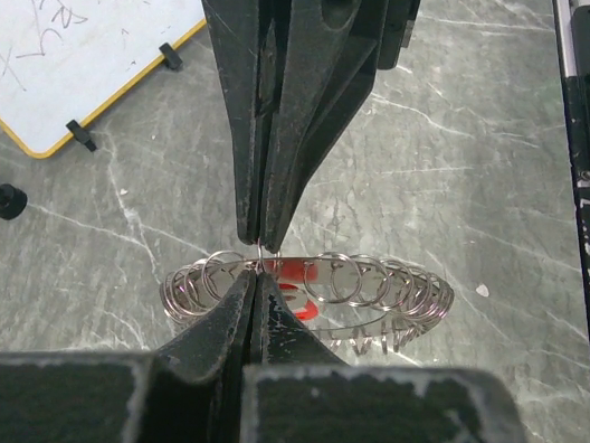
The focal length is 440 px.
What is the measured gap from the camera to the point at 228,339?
88 millimetres

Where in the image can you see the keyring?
(368, 285)

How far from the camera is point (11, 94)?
1.663 feet

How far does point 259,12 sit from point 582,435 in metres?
0.347

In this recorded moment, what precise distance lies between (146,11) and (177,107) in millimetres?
127

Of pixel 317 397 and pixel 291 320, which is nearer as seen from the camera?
pixel 317 397

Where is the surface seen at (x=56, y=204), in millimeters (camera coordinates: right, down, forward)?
(-286, -21, 511)

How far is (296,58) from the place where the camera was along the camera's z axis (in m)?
0.117

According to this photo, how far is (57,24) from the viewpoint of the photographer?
51.8 cm

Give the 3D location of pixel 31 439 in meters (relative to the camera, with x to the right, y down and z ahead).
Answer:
(-0.019, 0.016, 0.030)

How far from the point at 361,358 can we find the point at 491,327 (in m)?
0.105

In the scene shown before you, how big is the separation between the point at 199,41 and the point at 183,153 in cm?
17.6

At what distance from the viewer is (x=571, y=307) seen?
1.117 feet

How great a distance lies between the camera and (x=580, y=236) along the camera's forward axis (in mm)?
364

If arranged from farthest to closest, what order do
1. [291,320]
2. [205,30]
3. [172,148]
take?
[205,30]
[172,148]
[291,320]

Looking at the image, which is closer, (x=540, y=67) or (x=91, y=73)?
(x=540, y=67)

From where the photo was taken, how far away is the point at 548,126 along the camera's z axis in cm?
40.9

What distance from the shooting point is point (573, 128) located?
40.1 centimetres
